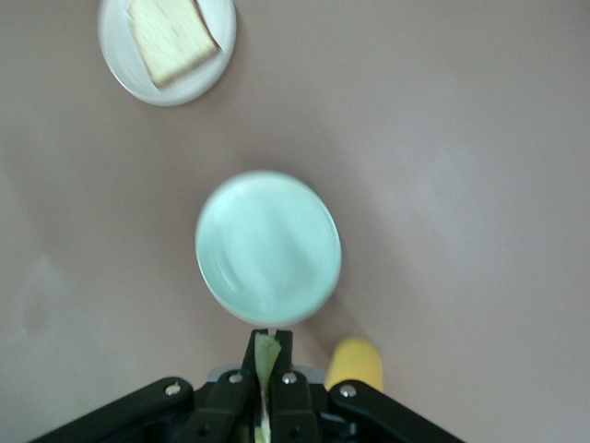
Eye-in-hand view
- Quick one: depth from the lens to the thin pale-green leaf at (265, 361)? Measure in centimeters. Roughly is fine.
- 13 centimeters.
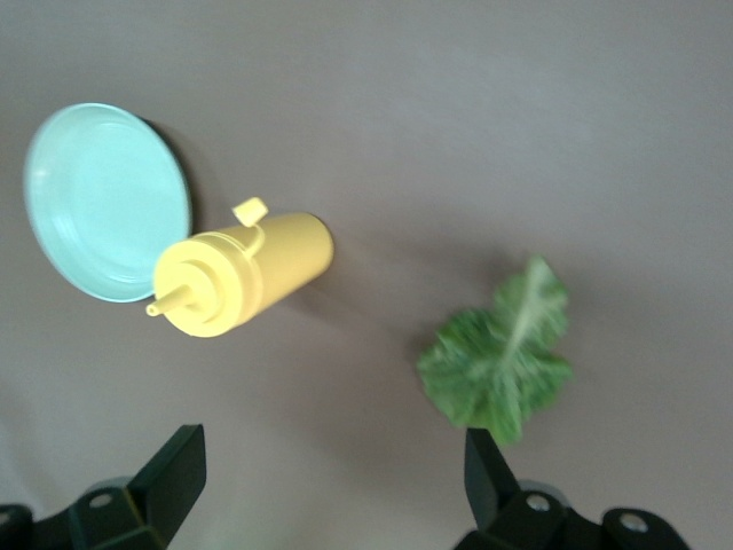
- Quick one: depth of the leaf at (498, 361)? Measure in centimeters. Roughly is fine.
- 37 centimeters.
